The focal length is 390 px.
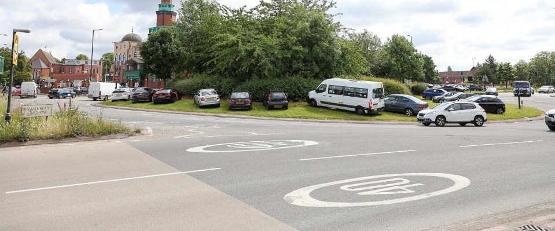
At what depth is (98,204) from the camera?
6047 millimetres

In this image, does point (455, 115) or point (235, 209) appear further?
point (455, 115)

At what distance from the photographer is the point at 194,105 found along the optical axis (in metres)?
33.0

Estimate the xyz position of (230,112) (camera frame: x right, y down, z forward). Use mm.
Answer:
(-3570, -218, 29344)

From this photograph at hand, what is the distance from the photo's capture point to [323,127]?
2058cm

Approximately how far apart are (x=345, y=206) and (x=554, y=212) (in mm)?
3037

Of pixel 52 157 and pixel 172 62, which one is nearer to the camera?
pixel 52 157

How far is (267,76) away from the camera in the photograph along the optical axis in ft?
111

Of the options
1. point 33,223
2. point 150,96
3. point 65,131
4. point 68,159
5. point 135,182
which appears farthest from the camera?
point 150,96

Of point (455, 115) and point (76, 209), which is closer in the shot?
point (76, 209)

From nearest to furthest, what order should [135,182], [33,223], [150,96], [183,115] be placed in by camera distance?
[33,223] → [135,182] → [183,115] → [150,96]

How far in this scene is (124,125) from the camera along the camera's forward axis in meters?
16.1

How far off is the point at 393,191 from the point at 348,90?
74.1 ft

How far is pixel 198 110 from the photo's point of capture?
1201 inches

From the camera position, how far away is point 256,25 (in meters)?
36.4

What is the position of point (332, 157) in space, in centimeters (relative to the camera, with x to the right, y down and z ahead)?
(144, 109, 1025)

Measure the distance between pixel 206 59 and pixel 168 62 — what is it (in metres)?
5.67

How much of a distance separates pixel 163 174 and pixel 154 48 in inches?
1527

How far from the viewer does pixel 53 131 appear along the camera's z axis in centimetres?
1336

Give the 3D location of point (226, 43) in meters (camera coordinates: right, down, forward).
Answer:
(-4.49, -6.38, 34.38)

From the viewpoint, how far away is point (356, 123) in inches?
993

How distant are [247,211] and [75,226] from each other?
7.58 feet

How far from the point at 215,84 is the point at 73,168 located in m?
27.3
